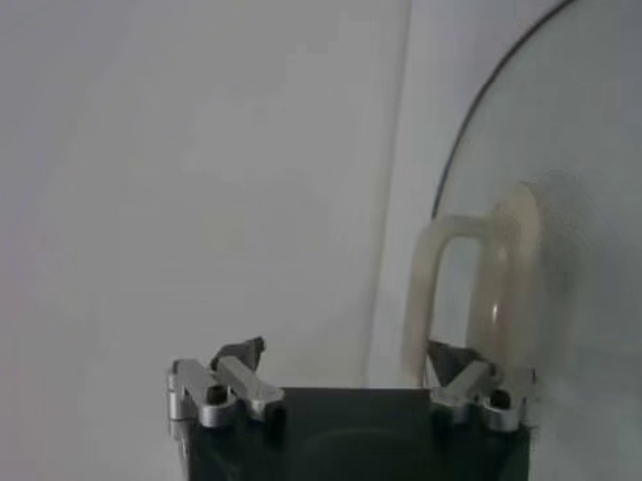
Give the depth of the spot at (x=396, y=29) relative to the camera. Tell me briefly.
The spot at (x=396, y=29) sits about 408mm away.
what is distance of the spot at (x=156, y=388) to the camera
Tell me briefly.
That's 483mm.
Could you figure out which of the spot at (x=535, y=309) and the spot at (x=50, y=47) is farther away? Tell me briefly.
The spot at (x=50, y=47), I'd say.
